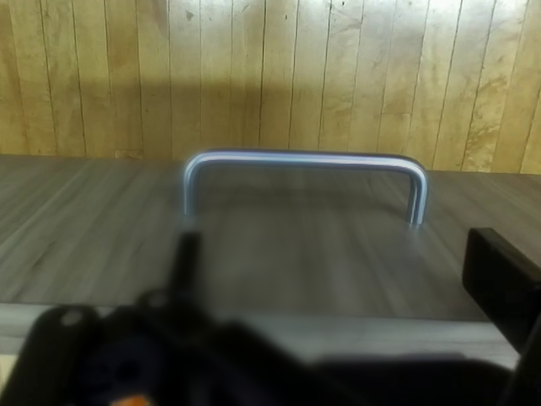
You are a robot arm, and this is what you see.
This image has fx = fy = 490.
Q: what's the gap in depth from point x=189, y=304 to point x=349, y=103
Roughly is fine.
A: about 0.85 meters
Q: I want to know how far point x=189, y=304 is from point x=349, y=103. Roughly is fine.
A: about 0.90 meters
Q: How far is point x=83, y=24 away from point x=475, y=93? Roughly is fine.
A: about 0.76 meters
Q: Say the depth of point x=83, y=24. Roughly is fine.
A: about 0.90 meters
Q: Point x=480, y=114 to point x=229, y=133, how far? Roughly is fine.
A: about 0.50 meters
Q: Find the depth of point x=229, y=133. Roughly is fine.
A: about 0.97 meters
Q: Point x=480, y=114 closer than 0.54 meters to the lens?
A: no
